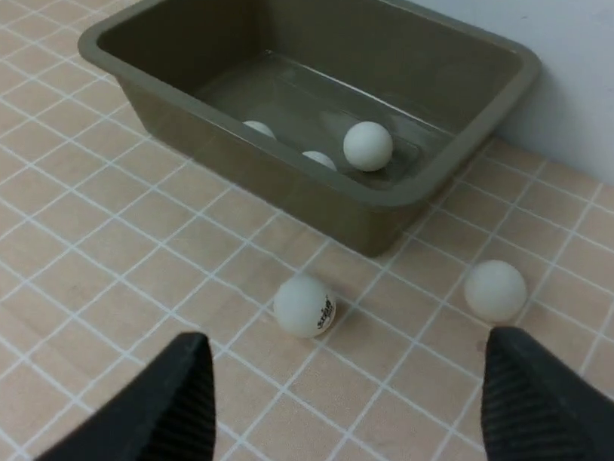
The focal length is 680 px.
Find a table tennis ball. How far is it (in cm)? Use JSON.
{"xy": [305, 307], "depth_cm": 42.3}
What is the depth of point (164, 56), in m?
0.590
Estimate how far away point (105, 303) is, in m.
0.460
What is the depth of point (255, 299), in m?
0.466
